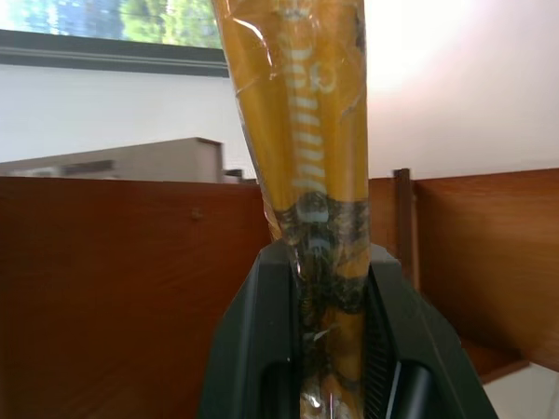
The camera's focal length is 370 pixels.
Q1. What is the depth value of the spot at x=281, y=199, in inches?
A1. About 3 inches

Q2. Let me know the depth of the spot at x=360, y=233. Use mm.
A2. About 66 millimetres

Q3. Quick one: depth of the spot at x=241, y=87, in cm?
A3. About 7 centimetres

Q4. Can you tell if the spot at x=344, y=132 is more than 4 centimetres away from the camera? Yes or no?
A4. Yes

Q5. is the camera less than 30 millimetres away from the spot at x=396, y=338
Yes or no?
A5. No

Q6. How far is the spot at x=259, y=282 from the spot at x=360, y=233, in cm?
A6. About 2 centimetres

